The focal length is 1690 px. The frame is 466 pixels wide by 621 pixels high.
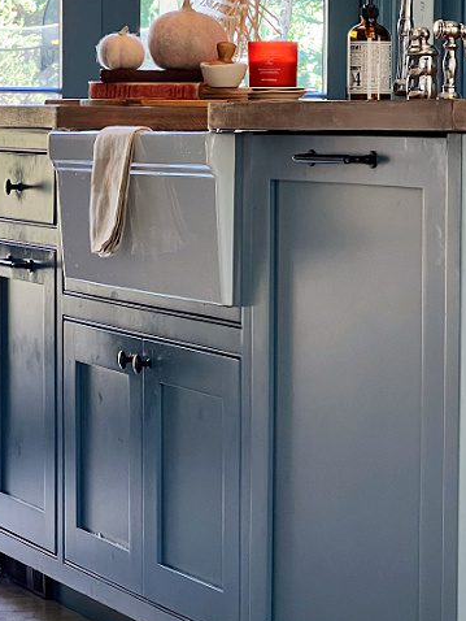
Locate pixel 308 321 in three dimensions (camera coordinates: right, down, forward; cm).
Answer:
(10, 1, 221)

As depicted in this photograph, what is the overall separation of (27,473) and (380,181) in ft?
4.23

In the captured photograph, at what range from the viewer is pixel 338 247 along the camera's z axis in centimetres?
213

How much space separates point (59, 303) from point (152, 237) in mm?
538

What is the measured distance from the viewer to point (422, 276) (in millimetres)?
1950

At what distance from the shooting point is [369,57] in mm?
2501

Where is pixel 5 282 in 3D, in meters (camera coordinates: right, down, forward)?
(-0.43, -0.05, 3.22)

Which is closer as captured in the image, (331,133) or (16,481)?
(331,133)

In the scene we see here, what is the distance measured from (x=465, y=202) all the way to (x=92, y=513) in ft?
3.85

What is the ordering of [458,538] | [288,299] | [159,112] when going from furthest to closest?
[159,112]
[288,299]
[458,538]

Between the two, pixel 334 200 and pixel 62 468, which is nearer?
pixel 334 200

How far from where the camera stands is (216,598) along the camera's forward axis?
7.97ft

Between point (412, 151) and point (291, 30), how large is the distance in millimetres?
2969

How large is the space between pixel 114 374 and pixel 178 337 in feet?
0.86

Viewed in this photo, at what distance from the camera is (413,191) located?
77.3 inches

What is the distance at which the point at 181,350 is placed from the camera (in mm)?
2511

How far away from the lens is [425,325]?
1.95 meters

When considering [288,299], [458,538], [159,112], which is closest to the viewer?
[458,538]

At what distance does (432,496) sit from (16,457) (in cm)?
137

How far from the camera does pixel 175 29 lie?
2.98 meters

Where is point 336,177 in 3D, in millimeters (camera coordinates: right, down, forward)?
(130, -167, 2117)

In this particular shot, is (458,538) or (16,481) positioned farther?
(16,481)

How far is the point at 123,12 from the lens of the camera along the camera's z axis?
4.76m
